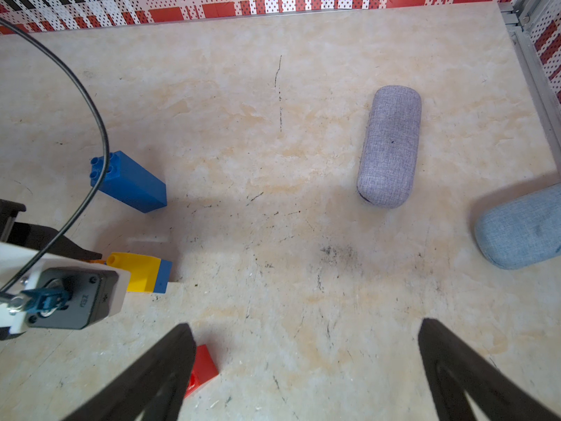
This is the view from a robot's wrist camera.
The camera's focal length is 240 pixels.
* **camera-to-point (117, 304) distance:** 0.184 metres
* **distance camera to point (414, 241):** 0.258 metres
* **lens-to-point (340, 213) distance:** 0.286 metres
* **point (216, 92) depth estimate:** 0.396 metres
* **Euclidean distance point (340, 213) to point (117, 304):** 0.225 metres
